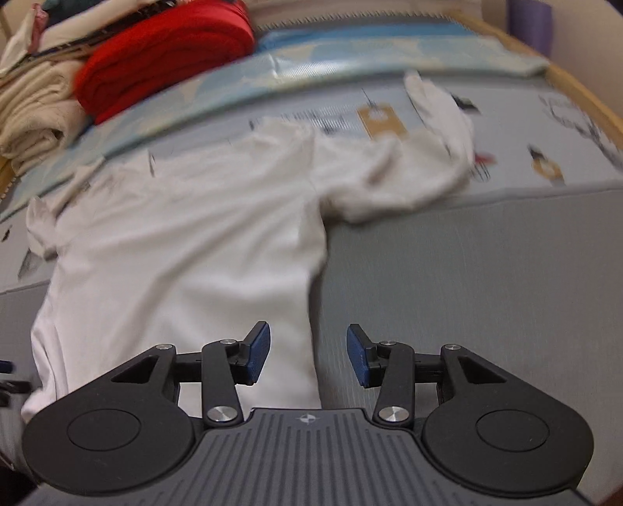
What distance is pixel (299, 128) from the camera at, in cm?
41.8 cm
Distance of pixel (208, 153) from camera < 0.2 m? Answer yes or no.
no
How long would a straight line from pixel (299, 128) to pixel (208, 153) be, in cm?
15.2 cm
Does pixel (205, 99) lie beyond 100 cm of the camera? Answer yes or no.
no
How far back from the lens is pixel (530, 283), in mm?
228 mm
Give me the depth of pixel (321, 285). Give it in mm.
271 mm
